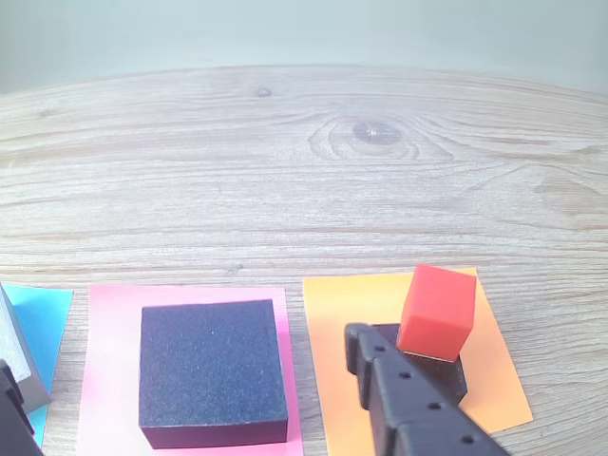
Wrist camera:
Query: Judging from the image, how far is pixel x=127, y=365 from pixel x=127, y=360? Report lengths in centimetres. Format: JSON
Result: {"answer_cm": 0.4}
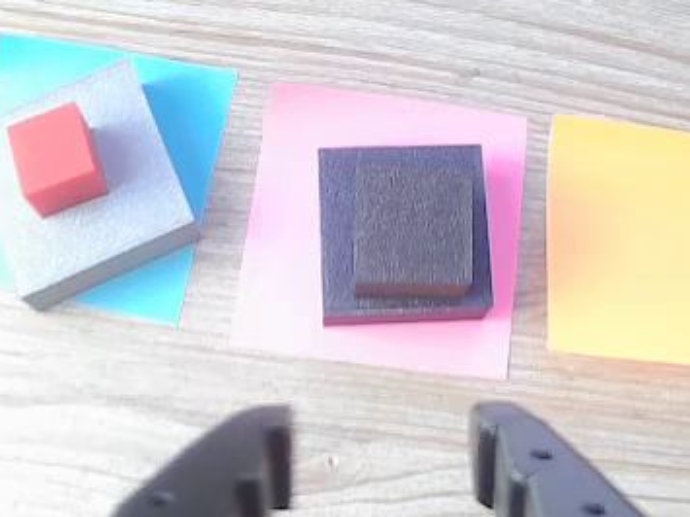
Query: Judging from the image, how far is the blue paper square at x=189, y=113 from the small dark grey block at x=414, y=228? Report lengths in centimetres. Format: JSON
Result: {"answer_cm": 11.2}
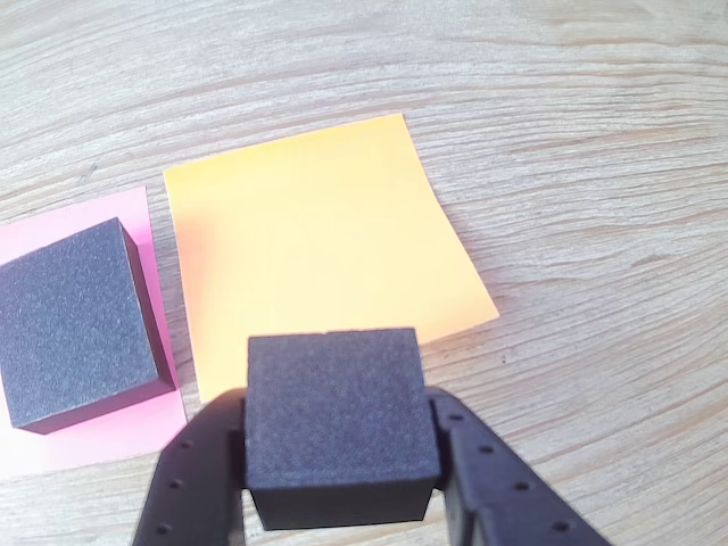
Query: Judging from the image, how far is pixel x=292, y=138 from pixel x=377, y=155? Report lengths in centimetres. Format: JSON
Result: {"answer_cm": 5.0}
